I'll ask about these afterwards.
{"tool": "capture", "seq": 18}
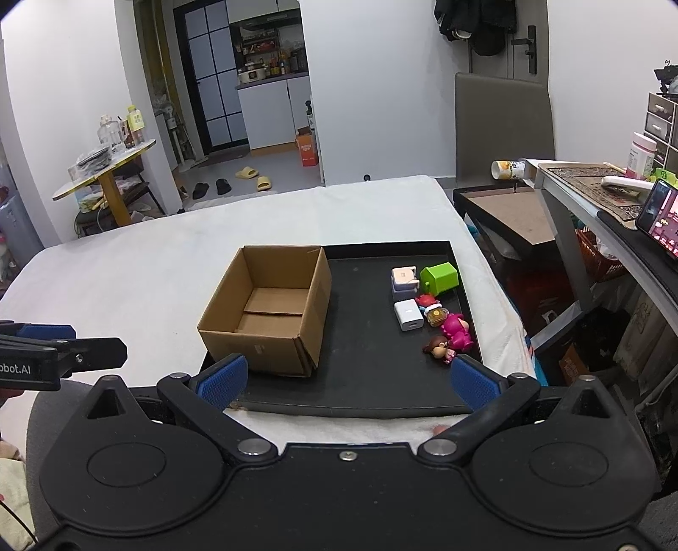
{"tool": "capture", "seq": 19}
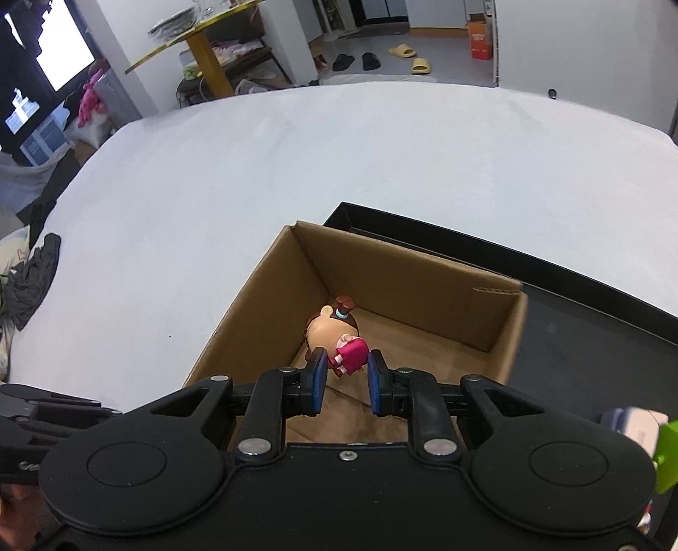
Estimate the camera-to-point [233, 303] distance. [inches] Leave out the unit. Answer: 7.4
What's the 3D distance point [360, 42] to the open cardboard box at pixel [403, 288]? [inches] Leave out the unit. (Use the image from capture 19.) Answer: 110.7
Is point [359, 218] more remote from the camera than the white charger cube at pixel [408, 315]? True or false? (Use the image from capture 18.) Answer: True
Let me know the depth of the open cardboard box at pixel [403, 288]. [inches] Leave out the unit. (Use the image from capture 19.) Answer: 8.3
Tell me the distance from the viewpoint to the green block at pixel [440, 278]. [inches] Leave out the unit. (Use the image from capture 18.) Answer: 20.1
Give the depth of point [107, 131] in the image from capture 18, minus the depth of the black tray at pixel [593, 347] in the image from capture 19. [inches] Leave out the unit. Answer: 33.3
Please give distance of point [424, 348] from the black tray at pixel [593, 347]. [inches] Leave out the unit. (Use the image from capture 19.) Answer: 5.9
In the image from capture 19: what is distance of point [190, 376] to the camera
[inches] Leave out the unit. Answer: 6.5
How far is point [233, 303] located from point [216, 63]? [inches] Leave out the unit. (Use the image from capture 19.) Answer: 45.7
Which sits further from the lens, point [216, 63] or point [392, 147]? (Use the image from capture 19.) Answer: point [216, 63]
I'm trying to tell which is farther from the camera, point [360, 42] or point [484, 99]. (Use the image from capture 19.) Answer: point [360, 42]
